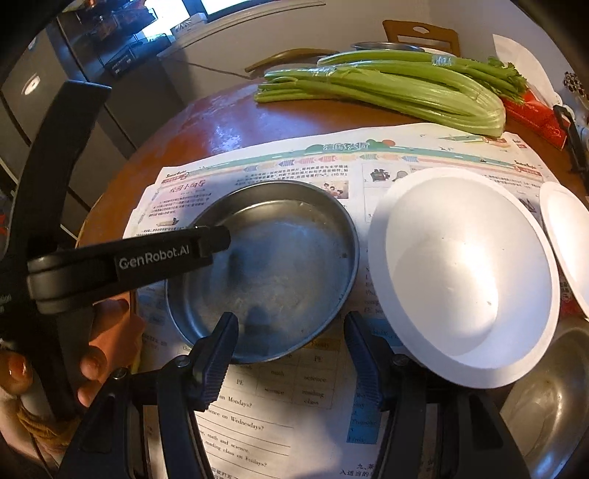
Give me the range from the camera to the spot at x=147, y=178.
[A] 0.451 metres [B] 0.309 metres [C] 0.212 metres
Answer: B
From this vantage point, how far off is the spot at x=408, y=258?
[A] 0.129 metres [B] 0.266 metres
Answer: A
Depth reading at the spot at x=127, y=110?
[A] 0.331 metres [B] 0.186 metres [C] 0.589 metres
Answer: C
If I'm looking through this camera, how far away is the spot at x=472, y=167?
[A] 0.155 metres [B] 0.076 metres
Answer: A
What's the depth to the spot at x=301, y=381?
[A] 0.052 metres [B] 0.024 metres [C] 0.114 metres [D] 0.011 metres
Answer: C
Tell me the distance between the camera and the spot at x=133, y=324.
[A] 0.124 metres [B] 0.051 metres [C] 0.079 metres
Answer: A
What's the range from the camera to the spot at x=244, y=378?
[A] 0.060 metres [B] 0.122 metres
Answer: B
